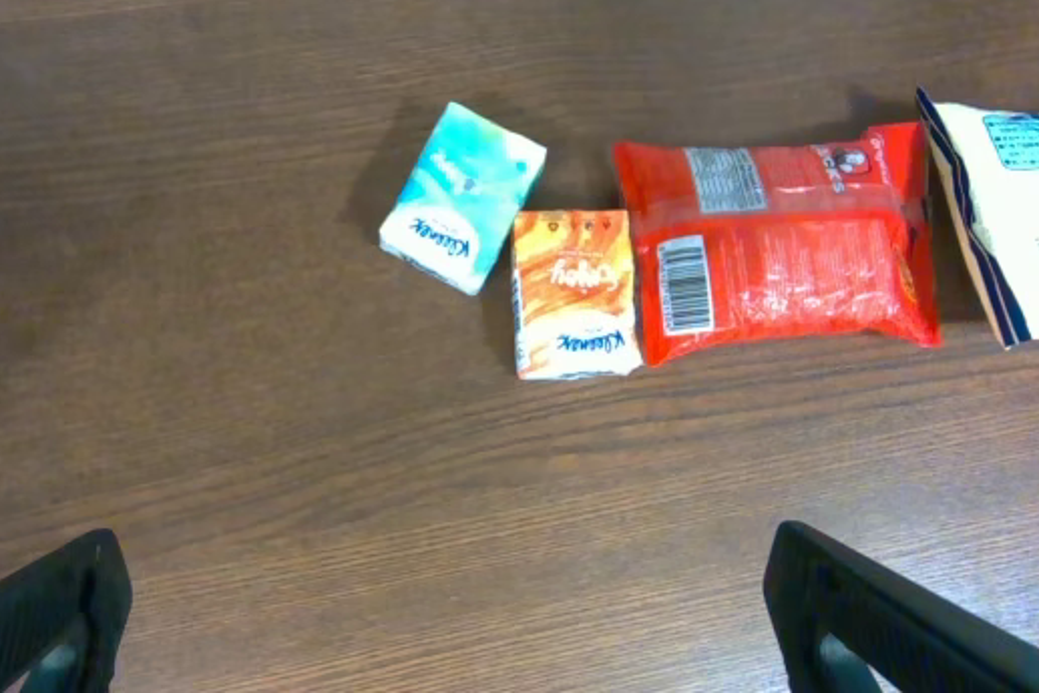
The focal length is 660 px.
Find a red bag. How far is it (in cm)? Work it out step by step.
Location: (782, 250)
Endpoints: (770, 147), (784, 337)
Size in pixels = sqrt((784 - 770)^2 + (337 - 147)^2) = 191 px
True size: about 9.2 cm
Distance = focal length * true size / size in pixels = 660 * 9.2 / 191 = 31.8 cm
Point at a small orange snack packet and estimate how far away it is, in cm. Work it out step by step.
Location: (573, 250)
Endpoints: (570, 211), (579, 375)
Size in pixels = sqrt((579 - 570)^2 + (375 - 211)^2) = 164 px
True size: about 7.6 cm
Distance = focal length * true size / size in pixels = 660 * 7.6 / 164 = 30.6 cm
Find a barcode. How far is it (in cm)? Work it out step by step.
Location: (684, 264)
Endpoints: (679, 239), (690, 331)
Size in pixels = sqrt((690 - 679)^2 + (331 - 239)^2) = 93 px
True size: about 4.2 cm
Distance = focal length * true size / size in pixels = 660 * 4.2 / 93 = 29.8 cm
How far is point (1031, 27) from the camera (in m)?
0.381
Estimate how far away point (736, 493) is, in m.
0.306
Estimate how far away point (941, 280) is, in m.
0.339
